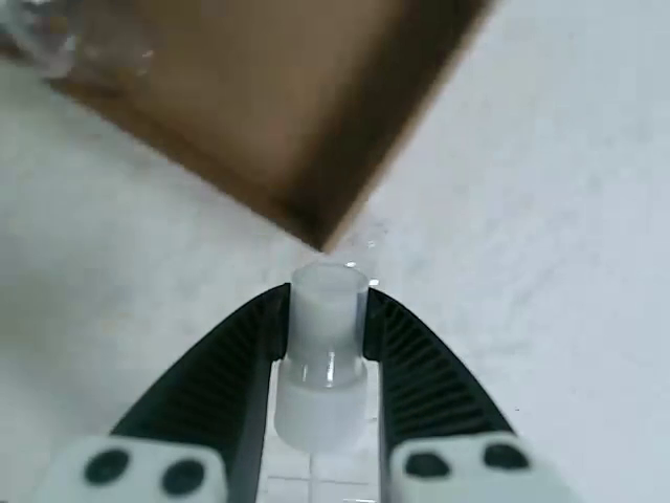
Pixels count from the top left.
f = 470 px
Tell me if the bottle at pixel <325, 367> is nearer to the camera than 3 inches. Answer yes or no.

no

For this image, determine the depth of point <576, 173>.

The range from the camera to point <576, 173> is 10.0 inches.

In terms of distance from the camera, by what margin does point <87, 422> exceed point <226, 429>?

Compared with point <226, 429>, point <87, 422> is farther from the lens by 7.0 inches.

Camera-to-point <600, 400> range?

From where the picture was taken, point <600, 400> is about 11.2 inches away.

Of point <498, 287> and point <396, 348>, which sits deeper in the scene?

Between point <396, 348> and point <498, 287>, the one that lies farther from the camera is point <498, 287>.

